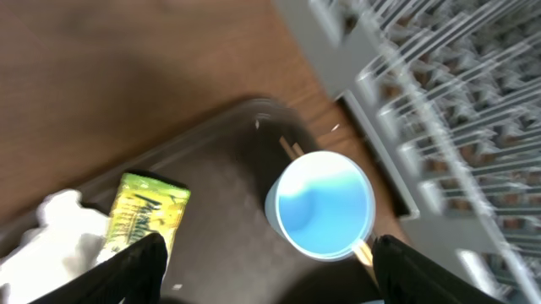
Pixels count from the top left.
The surface at (448, 157) or the surface at (221, 165), which one's closer? Tell me briefly.
The closer one is the surface at (448, 157).
How far away does the surface at (218, 203) sit from the point where this was shot? Tell me briefly.
26.2 cm from the camera.
Taking the surface at (117, 255) as the closer one, how much farther is the surface at (207, 217)? Tell me briefly.
It's 18.2 cm deeper.
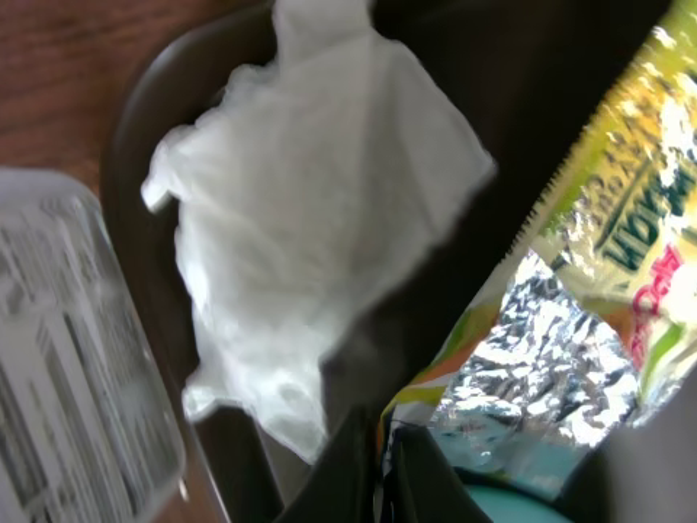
The surface at (233, 372) or the surface at (156, 310), which one's closer? Tell me briefly.
The closer one is the surface at (233, 372).
How far away does the surface at (580, 31) sit from the point where this was shot? Tell me briefly.
11.6 cm from the camera.
Taking the surface at (561, 292) as the closer one, how much farther is the surface at (77, 321)? Tell me briefly.
It's 3.5 cm deeper.
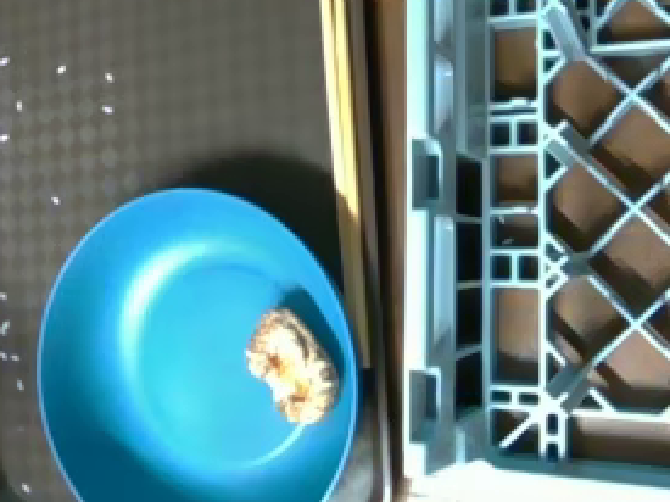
How far away does the surface at (539, 313) sit from the point where this was shot? Tell me briefly.
39.5 cm from the camera.
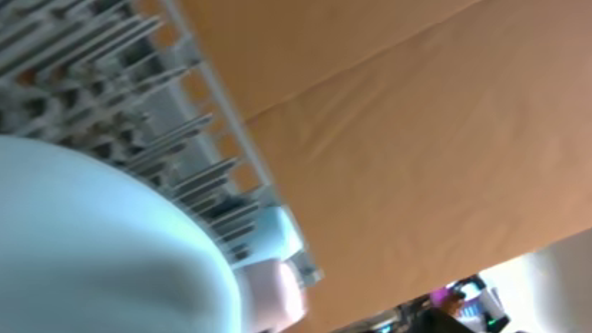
How far away does the surface at (399, 148) sit from the point where this was shot? Tell me briefly.
74.2 cm from the camera.
